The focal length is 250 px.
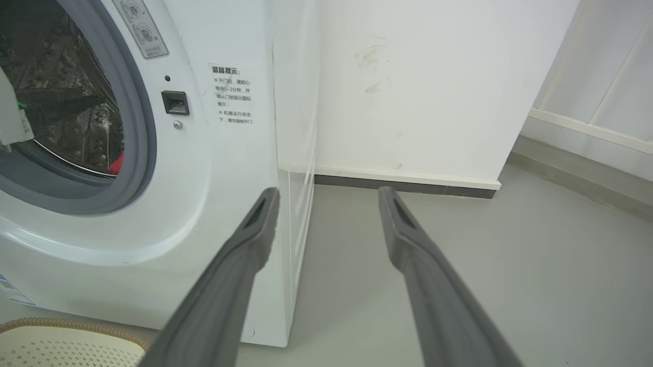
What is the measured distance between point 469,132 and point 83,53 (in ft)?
3.574

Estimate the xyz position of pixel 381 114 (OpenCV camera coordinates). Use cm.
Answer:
(18.6, -21.9, 82.3)

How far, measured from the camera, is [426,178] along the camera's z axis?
0.910 meters

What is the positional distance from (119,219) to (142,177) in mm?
102

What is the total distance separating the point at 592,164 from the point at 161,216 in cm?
170.2

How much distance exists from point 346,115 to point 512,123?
0.538 metres

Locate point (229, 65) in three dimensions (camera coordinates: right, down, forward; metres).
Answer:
(-0.075, -0.092, 0.198)

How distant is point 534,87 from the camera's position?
2.393 feet

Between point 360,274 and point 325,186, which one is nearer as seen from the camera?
point 360,274

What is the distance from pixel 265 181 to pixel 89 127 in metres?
0.597

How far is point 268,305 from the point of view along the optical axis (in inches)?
15.49

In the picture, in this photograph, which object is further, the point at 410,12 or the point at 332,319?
the point at 410,12

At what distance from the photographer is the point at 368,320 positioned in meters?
0.555

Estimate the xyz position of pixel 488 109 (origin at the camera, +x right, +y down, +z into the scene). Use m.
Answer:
(0.514, -0.226, 0.778)

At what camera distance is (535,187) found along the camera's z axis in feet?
3.410

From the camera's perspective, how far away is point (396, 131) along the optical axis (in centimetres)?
84.3

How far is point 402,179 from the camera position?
92.1cm

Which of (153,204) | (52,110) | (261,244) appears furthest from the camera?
(52,110)

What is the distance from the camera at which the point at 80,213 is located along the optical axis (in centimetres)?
33.4

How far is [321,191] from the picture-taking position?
0.946 meters

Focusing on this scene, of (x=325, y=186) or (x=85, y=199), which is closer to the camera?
(x=85, y=199)

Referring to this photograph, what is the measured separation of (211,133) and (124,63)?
9.9cm

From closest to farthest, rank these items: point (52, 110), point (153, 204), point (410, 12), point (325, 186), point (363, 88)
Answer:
point (153, 204) → point (52, 110) → point (410, 12) → point (363, 88) → point (325, 186)
